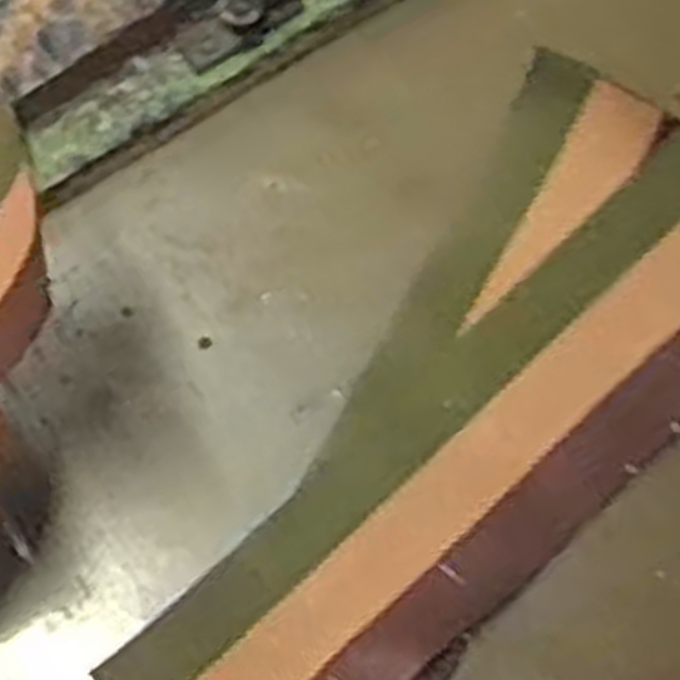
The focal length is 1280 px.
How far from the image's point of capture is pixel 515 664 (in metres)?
0.44

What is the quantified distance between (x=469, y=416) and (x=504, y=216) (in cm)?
7.4

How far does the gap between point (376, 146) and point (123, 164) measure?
0.311 feet

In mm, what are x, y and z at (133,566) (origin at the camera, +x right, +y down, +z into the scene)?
(-71, 78, 435)

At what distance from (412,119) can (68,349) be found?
15.4 centimetres

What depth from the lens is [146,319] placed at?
0.46m

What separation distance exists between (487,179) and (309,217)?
6.6 centimetres

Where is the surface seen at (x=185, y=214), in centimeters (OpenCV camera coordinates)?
(-5.8, -4.7, 47.6)

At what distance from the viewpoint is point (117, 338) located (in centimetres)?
45.8

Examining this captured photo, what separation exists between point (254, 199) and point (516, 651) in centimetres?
18.8

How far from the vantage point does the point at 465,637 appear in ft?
1.44

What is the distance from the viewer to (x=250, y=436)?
17.75 inches

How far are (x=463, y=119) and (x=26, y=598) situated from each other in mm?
236

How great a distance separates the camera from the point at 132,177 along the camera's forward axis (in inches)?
18.71

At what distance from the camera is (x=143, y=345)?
0.46m

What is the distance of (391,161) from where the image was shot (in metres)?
0.48

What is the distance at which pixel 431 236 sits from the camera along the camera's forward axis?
1.539ft

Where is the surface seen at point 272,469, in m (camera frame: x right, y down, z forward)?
(-0.024, 0.046, 0.447)
